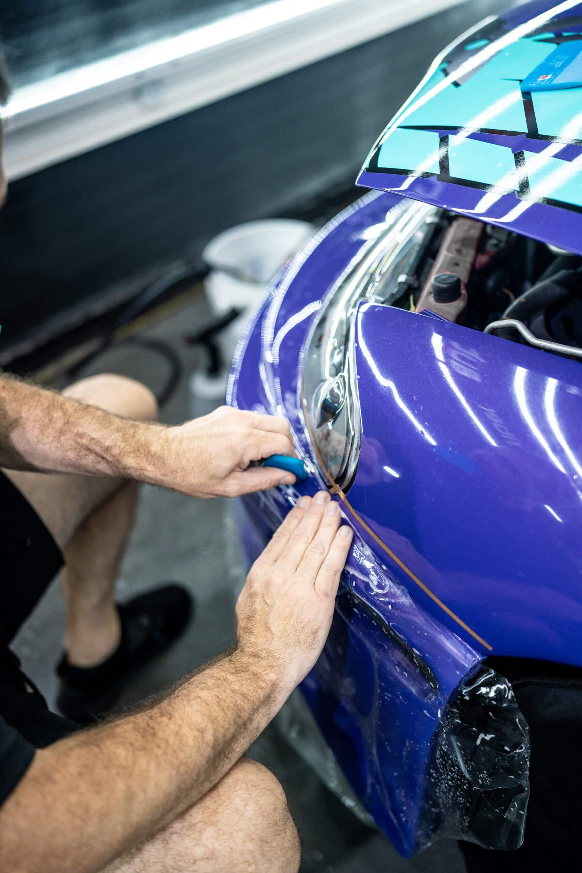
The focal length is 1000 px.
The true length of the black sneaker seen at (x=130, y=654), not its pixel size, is 0.30 metres.
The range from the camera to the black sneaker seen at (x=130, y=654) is 1.73 metres.
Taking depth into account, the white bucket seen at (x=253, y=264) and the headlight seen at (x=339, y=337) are 1.05 metres apart.
